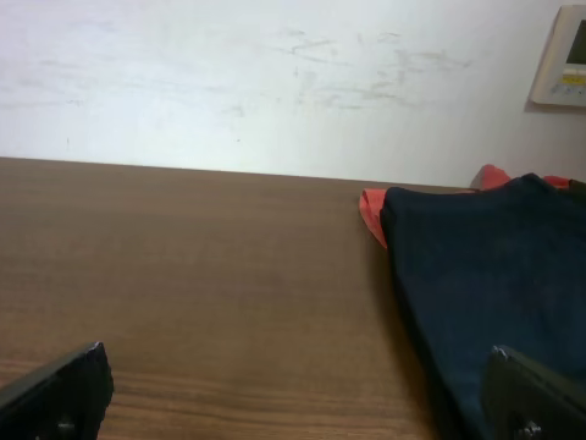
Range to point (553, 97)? 58.2cm
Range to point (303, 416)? 27.1cm
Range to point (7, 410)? 6.3cm
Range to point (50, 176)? 58.3cm
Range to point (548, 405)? 7.1cm
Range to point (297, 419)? 26.8cm
